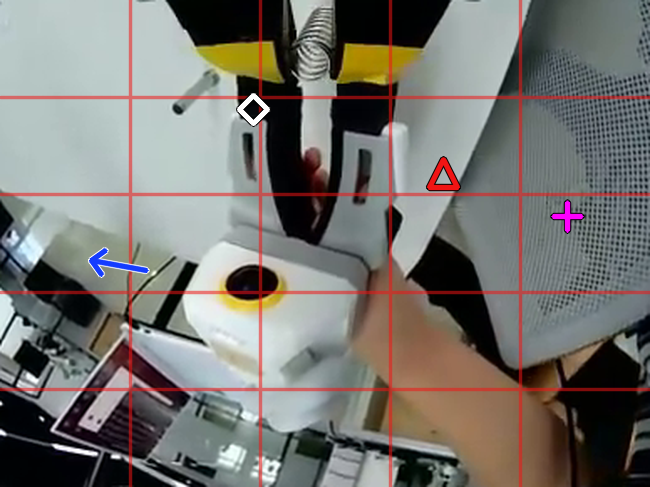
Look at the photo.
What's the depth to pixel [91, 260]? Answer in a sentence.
Pixel [91, 260] sits about 2990 mm away.
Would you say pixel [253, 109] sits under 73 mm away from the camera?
no
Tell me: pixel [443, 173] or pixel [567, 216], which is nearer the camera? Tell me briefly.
pixel [567, 216]
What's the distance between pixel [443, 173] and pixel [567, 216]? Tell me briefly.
Best guess: 140 mm.
